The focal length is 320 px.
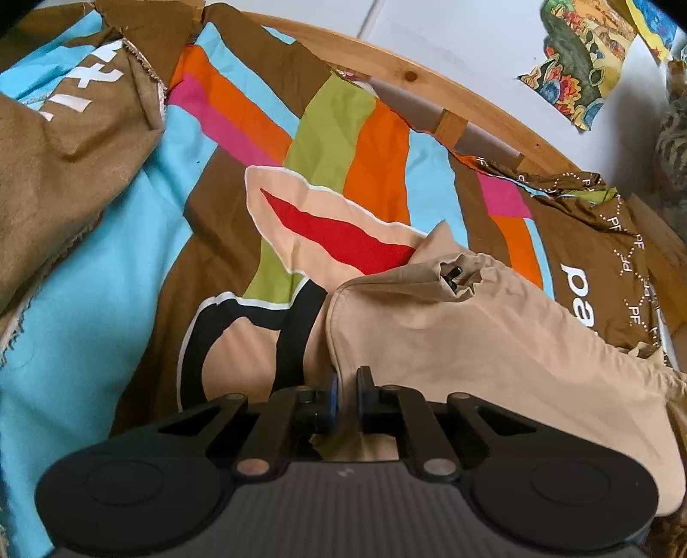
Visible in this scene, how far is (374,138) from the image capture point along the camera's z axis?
0.392 m

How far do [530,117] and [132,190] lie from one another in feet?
2.337

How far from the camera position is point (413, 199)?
389 mm

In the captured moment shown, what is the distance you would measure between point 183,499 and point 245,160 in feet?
0.847

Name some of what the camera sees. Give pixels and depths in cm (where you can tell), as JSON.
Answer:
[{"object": "coloured drawing", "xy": [576, 81], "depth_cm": 43.8}, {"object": "wooden bed rail", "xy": [429, 86], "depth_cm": 44.3}, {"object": "brown cloth", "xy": [56, 142]}, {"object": "beige garment", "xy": [472, 343]}, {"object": "striped bedsheet", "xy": [128, 240], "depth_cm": 14.3}, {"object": "small black toggle", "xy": [452, 272]}]

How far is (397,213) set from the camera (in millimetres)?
366

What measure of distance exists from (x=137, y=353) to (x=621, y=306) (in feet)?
2.169

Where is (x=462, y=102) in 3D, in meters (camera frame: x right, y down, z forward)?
(0.203, -0.341, 0.459)

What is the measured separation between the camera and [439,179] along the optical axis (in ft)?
1.424

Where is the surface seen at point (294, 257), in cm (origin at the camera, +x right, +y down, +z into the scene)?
(-4.3, -3.2, 25.6)

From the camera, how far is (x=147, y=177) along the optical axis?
16.2cm

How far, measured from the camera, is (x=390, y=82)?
44.0cm

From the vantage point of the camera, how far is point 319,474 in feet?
0.187

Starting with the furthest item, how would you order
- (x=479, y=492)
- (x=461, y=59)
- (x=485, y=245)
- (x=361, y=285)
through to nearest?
(x=461, y=59)
(x=485, y=245)
(x=361, y=285)
(x=479, y=492)

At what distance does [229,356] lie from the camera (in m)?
0.177

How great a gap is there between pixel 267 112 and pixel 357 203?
0.138 meters

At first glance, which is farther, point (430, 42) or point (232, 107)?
point (430, 42)
